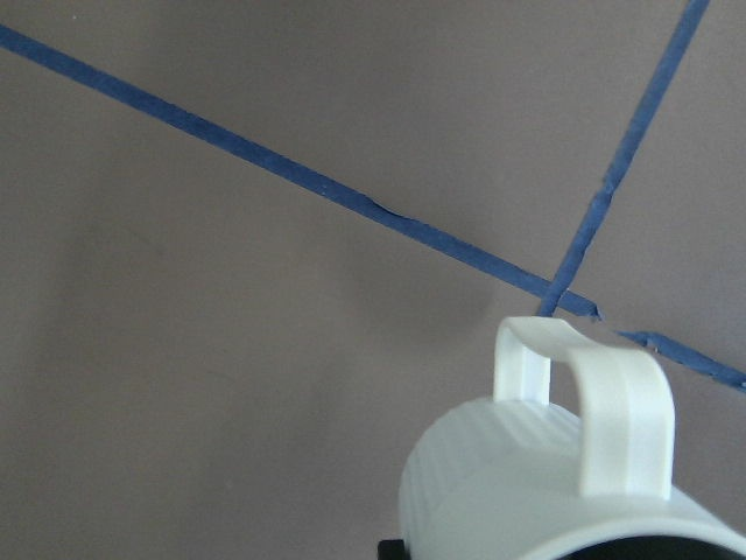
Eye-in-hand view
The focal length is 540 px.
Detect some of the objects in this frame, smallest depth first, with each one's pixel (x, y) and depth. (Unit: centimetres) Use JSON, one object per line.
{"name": "blue tape", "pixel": [58, 62], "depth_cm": 27.4}
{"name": "blue tape", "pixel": [684, 30], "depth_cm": 28.6}
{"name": "blue tape", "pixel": [667, 347], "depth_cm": 31.1}

